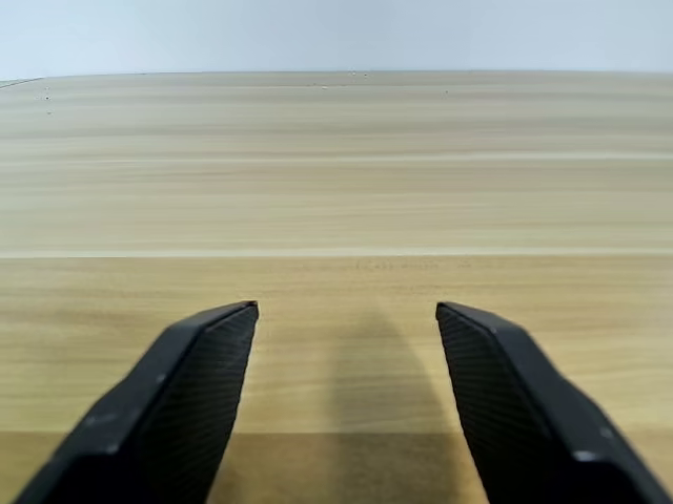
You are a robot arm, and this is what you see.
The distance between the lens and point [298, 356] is 0.119 meters.
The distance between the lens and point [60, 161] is 0.251 meters.
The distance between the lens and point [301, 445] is 0.096 meters.
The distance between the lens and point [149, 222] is 0.187 meters.
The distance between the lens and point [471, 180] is 0.220 meters.
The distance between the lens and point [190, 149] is 0.264 meters.
